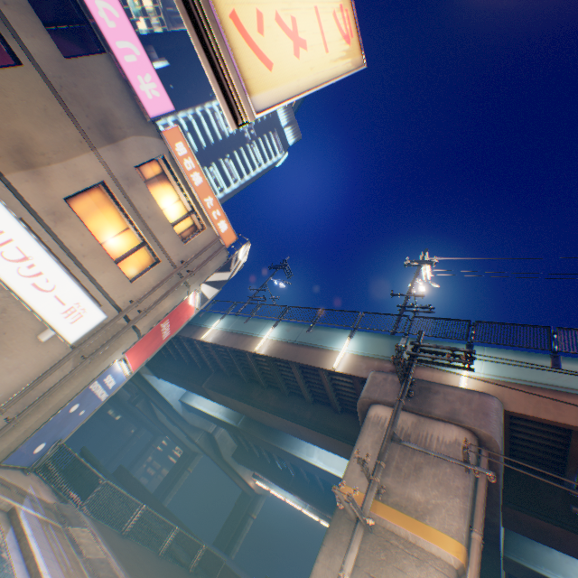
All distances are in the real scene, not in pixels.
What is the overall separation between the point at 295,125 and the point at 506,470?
70149 millimetres

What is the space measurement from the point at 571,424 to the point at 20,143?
61.2 feet

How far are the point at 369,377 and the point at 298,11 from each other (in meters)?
10.7

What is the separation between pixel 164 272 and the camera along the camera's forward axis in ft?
42.5

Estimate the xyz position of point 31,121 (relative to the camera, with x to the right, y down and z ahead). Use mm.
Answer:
(-8322, -5407, 9328)

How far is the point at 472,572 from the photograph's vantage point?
6.61 metres

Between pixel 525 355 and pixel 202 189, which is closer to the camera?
pixel 525 355

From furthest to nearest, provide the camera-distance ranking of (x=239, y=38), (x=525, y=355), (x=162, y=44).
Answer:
(x=162, y=44) → (x=525, y=355) → (x=239, y=38)

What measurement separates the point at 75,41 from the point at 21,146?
16.7ft

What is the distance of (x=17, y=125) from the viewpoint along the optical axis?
9.09 meters

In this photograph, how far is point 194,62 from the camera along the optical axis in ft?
148

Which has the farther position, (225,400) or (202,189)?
(225,400)

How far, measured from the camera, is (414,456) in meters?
8.47

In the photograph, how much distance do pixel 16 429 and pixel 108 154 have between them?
393 inches

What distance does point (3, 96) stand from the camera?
347 inches

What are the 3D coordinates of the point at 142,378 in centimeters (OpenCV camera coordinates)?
(-1398, 856, 2753)

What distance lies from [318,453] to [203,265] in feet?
48.0

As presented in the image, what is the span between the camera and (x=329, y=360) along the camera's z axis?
1368 centimetres

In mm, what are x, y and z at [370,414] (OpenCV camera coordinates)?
(2839, 4376, 10039)

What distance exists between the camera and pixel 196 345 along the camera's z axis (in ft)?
67.5

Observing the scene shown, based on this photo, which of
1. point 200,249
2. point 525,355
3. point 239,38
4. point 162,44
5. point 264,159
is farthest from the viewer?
point 264,159

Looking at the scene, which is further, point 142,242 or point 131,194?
point 142,242

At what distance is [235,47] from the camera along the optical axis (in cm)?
281
